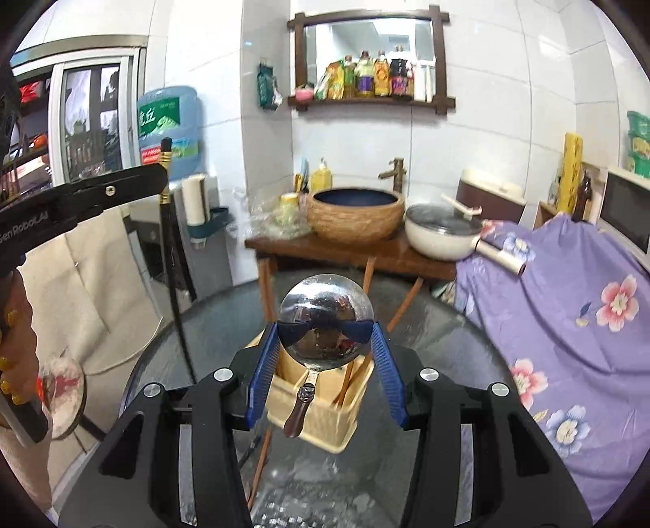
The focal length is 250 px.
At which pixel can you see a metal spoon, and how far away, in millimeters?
(325,325), 116 millimeters

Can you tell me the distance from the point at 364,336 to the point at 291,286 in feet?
1.880

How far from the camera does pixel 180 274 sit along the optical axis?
0.904 metres

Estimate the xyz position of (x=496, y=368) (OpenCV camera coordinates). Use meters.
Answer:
(0.349, 0.217, 0.386)

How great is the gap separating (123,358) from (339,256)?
114.5cm

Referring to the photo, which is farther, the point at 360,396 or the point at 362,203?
the point at 362,203

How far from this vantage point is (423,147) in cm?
99.4

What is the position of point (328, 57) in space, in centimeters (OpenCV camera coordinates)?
(2.1, -100.3, 92.3)

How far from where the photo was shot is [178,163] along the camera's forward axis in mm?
790

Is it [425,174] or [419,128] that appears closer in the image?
[419,128]

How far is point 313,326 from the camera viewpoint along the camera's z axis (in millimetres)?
116

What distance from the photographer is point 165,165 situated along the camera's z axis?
114mm

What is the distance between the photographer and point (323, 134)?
1122mm

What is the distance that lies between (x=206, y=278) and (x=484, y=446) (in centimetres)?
112.5

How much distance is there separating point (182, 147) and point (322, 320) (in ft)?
3.174

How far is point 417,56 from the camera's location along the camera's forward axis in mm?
787

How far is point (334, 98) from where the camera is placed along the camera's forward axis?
0.936m

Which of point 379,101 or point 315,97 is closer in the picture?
point 379,101
